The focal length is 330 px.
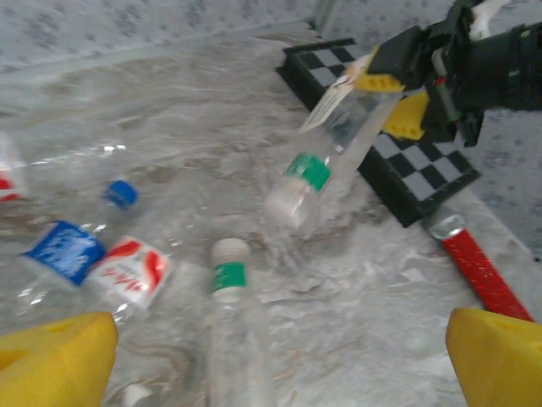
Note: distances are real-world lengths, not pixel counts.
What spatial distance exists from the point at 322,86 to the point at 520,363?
0.528 metres

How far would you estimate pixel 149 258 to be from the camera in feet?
0.979

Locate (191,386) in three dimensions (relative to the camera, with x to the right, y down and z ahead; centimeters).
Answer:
(-7.9, 17.3, 31.3)

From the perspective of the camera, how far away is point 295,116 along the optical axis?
1.794 feet

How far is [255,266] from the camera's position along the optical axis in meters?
0.394

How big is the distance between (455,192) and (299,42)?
0.420m

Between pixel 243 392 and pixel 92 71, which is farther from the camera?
pixel 92 71

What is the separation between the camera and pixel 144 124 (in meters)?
0.450

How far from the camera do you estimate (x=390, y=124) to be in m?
0.335

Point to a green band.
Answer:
[229, 275]

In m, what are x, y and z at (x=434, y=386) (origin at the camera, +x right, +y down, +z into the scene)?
(0.186, 0.212, 0.383)

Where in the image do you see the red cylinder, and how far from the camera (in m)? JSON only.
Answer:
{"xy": [483, 271], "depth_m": 0.454}

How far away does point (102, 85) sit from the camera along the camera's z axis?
1.518ft

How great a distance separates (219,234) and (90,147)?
19.3 centimetres

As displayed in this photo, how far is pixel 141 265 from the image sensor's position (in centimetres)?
29.2

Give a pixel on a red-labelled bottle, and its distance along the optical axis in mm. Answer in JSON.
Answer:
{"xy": [131, 271], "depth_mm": 287}

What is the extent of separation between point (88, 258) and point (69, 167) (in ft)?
0.487

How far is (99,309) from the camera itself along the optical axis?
12.59 inches

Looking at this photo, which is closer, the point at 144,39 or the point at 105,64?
the point at 105,64

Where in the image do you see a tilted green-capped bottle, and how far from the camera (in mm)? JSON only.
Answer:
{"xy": [326, 162], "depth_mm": 302}

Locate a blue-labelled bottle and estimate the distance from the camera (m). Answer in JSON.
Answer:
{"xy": [63, 249], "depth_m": 0.285}

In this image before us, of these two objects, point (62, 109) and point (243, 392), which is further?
point (62, 109)
